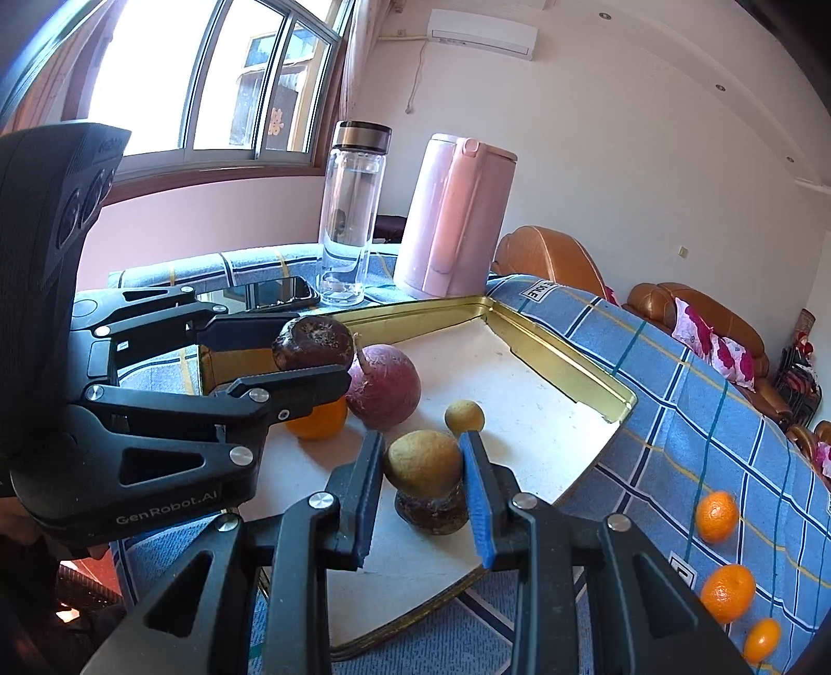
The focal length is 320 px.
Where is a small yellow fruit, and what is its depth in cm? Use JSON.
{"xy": [465, 417], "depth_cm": 20.8}
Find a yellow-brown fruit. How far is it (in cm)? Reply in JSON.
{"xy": [424, 462], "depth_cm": 10.2}
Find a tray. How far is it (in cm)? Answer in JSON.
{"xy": [561, 359], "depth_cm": 28.0}
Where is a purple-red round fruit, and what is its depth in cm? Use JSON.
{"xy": [383, 386], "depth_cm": 18.2}
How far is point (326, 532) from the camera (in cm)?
6.8
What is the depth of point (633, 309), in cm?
211.0
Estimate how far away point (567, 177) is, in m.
1.935
